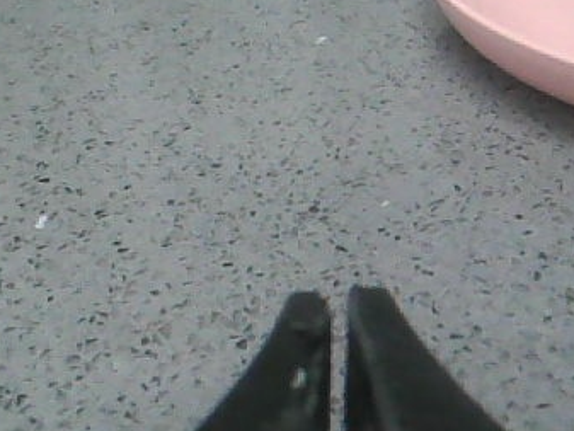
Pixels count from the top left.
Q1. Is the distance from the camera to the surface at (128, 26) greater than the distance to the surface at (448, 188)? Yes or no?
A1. Yes.

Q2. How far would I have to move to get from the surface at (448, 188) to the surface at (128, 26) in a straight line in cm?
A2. 14.8 cm.

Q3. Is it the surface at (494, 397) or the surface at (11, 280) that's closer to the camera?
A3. The surface at (494, 397).

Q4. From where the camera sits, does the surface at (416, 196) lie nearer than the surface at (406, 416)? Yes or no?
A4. No.

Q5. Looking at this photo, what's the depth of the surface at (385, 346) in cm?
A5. 9.5 cm.

